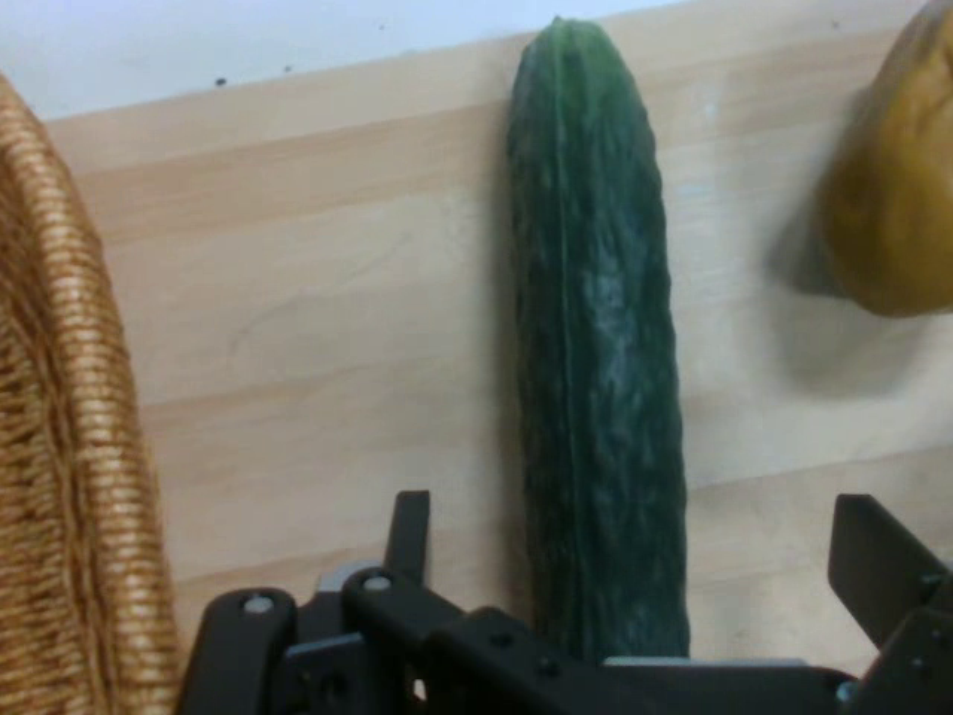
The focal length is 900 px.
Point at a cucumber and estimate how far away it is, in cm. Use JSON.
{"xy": [597, 373], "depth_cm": 20.6}
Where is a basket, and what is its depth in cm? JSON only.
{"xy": [87, 626], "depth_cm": 22.9}
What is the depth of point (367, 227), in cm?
26.0
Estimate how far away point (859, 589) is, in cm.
16.0
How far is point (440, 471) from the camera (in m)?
0.24
